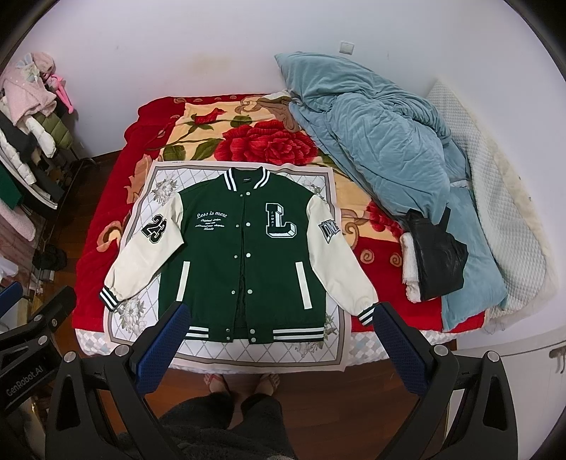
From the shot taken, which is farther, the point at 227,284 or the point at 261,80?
the point at 261,80

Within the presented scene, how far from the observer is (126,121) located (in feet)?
3.60

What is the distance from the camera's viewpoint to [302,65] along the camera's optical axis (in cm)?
72.6

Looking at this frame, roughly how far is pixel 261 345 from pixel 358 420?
834mm

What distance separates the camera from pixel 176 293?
586 mm

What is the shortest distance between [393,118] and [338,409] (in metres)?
1.34

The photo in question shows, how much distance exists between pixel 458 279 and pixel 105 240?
1.29 meters

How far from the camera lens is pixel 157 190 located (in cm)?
75.4

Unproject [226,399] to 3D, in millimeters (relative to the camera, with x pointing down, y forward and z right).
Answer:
(646, 702, -221)

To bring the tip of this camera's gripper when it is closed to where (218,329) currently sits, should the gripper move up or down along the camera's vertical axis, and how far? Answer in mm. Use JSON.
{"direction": "down", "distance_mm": 205}

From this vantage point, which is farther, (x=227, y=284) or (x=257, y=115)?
(x=257, y=115)

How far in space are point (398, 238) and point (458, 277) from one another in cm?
28.3

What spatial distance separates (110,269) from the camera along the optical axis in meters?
0.57

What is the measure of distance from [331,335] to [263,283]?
0.822 ft

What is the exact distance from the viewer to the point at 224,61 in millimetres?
870

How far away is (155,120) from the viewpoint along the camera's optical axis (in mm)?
927

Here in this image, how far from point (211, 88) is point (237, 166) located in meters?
0.68

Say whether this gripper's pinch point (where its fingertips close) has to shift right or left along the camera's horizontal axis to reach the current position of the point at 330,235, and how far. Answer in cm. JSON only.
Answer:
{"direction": "right", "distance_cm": 15.7}

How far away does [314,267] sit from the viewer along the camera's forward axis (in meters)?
0.65

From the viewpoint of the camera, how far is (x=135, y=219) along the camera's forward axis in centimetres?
68.8

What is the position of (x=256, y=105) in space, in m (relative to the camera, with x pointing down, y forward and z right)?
(-0.733, 1.028, -0.133)

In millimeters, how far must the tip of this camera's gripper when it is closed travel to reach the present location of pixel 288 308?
488

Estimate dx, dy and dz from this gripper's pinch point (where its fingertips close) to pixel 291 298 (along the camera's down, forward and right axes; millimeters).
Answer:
(126, 478, 29)

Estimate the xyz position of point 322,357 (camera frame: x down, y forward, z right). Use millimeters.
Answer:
(339, 565, 120)

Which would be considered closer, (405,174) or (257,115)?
(405,174)
